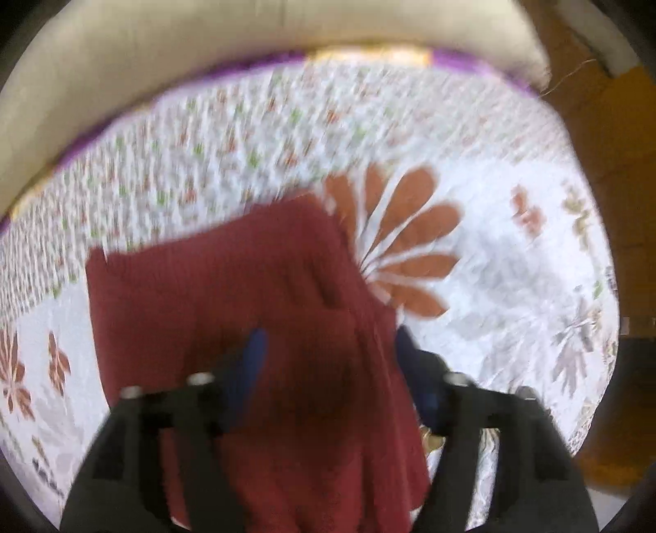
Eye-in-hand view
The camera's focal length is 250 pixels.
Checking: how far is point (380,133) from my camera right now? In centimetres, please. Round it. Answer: Somewhere near 22cm.
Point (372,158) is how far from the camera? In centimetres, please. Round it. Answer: It's 21cm away.
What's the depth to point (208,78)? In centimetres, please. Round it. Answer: Maybe 22cm.
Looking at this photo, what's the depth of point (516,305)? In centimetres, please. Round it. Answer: It's about 20cm away.
